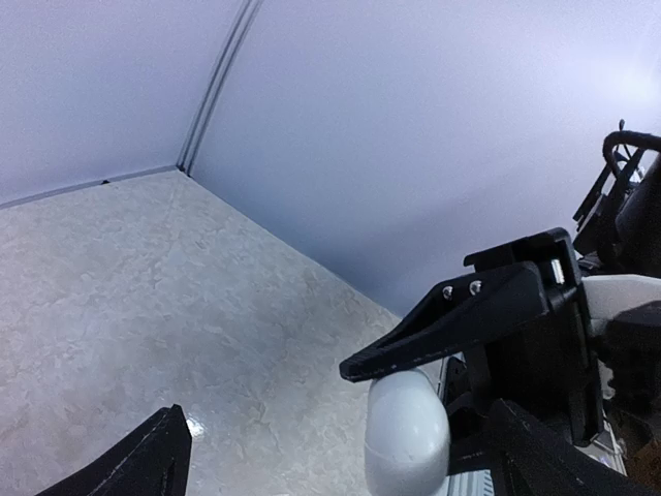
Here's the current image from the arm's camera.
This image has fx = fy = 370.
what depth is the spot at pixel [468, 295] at About 14.0 cm from the camera.
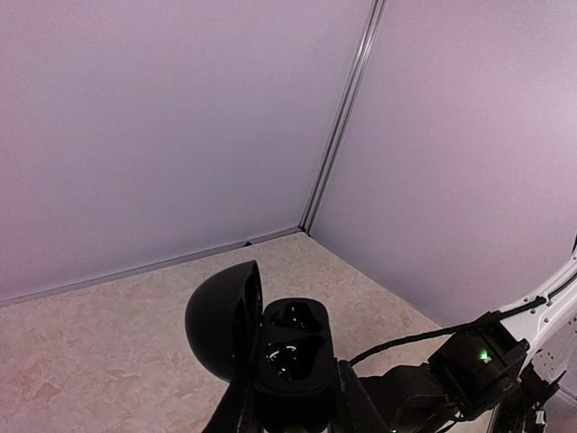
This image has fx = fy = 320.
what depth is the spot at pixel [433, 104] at About 73.1 cm from the camera.
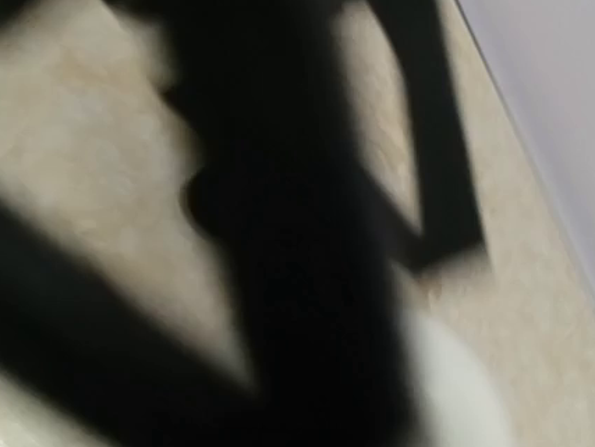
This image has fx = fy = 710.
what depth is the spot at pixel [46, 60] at About 40.3 cm from the camera.
